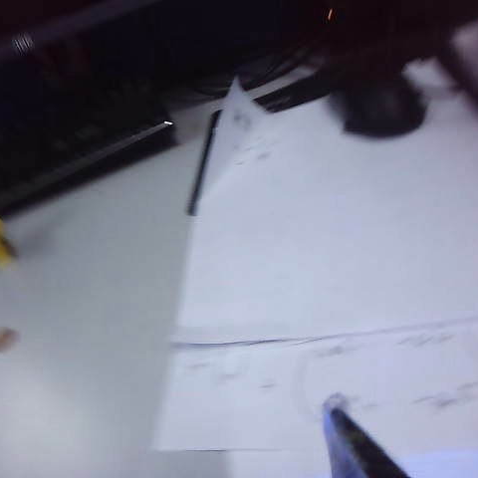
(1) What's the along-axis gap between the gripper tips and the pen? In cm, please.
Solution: 35.5
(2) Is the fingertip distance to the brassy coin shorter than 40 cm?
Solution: Yep.
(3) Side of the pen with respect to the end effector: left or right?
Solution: right
